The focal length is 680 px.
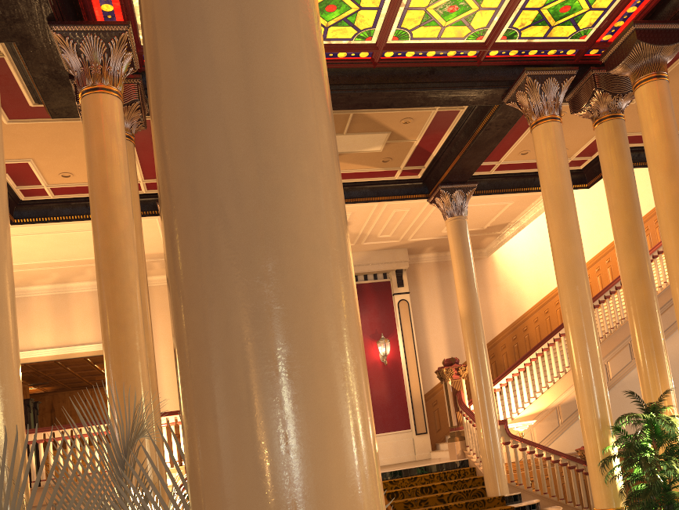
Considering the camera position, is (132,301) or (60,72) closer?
(132,301)

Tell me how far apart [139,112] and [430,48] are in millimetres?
3162

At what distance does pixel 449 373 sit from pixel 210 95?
1070cm

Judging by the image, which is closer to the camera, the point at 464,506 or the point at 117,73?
the point at 117,73

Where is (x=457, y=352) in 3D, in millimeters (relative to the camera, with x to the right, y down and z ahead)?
(2827, 2270, 15809)

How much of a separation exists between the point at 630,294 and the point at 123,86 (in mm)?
5772

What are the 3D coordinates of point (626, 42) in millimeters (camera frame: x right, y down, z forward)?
(3029, -2222, 7556)

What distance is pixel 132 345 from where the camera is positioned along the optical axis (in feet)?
18.9

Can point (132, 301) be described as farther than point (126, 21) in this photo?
No

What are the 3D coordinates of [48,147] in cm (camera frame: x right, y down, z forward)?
(-361, -129, 902)

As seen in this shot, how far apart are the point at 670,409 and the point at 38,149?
8220mm

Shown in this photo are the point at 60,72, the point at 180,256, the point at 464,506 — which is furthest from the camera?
the point at 464,506

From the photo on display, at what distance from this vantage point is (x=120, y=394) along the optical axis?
561cm

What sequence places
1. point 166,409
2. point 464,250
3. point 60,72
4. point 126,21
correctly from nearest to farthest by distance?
1. point 126,21
2. point 60,72
3. point 464,250
4. point 166,409

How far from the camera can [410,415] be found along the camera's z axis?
1486 centimetres

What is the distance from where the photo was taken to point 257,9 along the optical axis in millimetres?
1299

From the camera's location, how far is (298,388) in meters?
1.10

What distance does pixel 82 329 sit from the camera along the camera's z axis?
14629 mm

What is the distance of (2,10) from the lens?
614 centimetres

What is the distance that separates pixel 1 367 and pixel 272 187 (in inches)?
45.6

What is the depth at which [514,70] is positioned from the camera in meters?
8.44

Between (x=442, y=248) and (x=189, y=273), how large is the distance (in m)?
15.2

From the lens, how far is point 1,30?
637 cm
